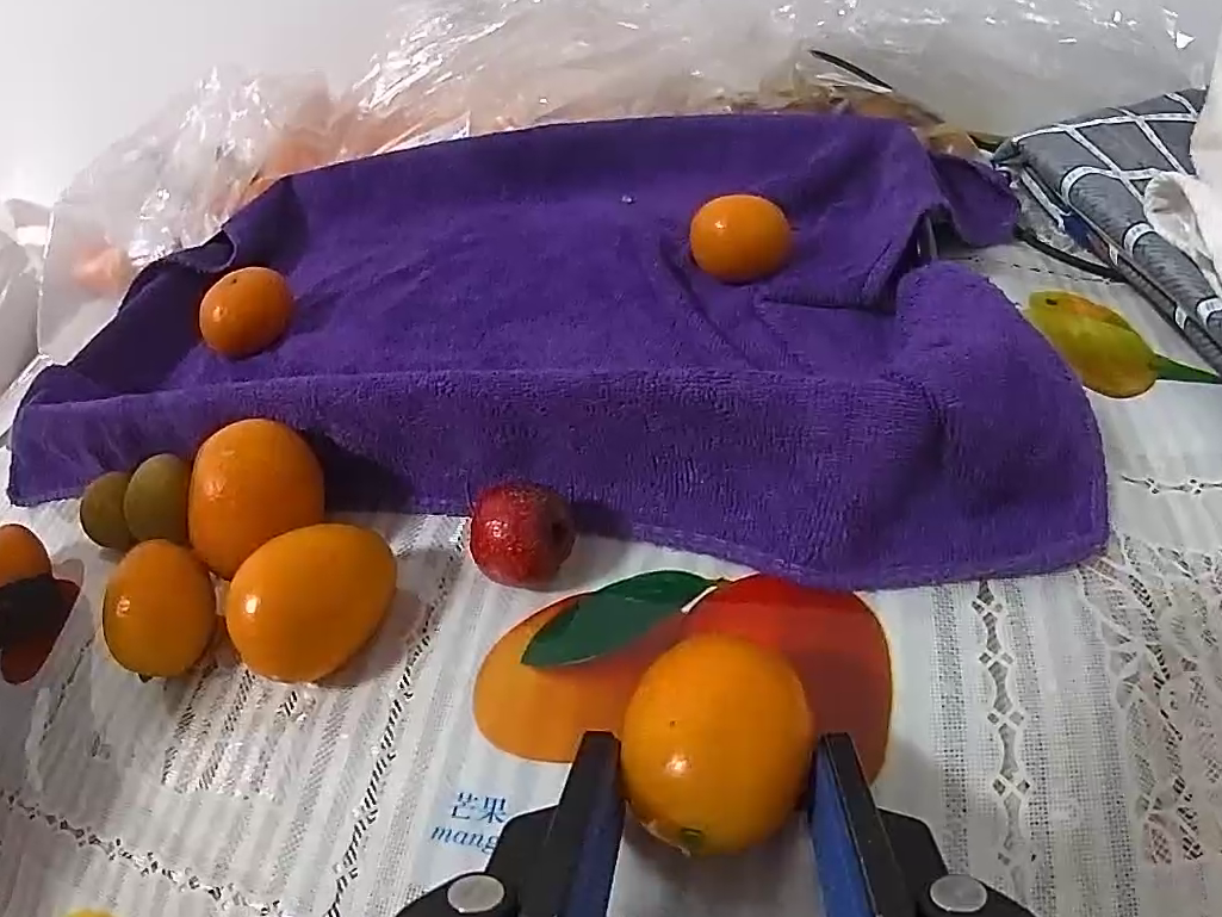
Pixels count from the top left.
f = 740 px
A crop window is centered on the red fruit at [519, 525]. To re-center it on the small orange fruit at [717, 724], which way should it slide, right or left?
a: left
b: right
b
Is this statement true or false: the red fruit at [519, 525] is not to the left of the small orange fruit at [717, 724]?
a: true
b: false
b
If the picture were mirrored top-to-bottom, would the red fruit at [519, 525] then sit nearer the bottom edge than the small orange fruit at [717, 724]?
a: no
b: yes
b
